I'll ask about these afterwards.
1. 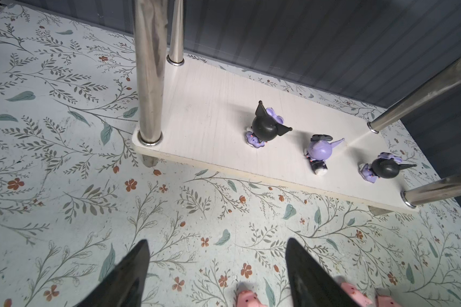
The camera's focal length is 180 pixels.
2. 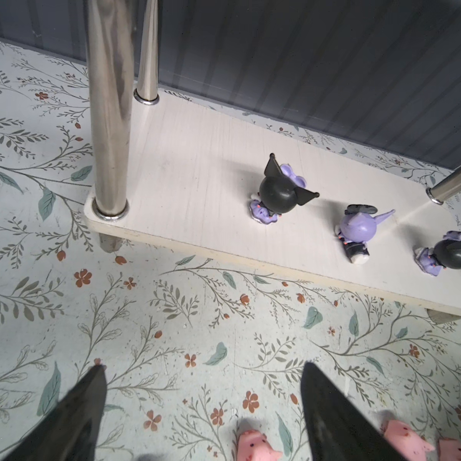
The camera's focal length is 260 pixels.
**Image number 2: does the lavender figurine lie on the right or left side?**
right

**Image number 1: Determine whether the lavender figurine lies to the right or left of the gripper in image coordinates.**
right

